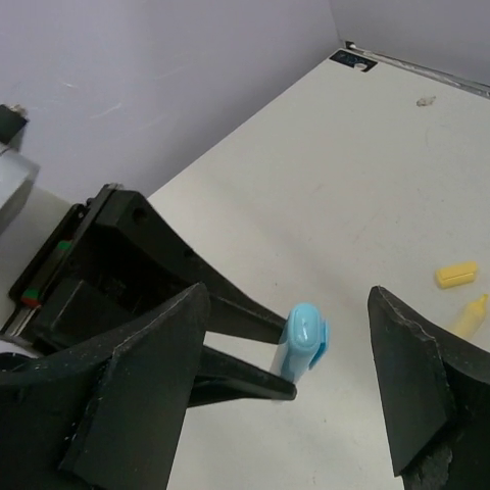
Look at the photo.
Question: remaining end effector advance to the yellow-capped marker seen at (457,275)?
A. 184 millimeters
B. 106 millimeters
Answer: A.

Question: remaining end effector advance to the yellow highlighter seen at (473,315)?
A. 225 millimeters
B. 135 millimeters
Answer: B.

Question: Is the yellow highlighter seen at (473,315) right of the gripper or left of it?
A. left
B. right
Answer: B.

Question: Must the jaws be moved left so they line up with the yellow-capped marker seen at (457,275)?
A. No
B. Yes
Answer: A.

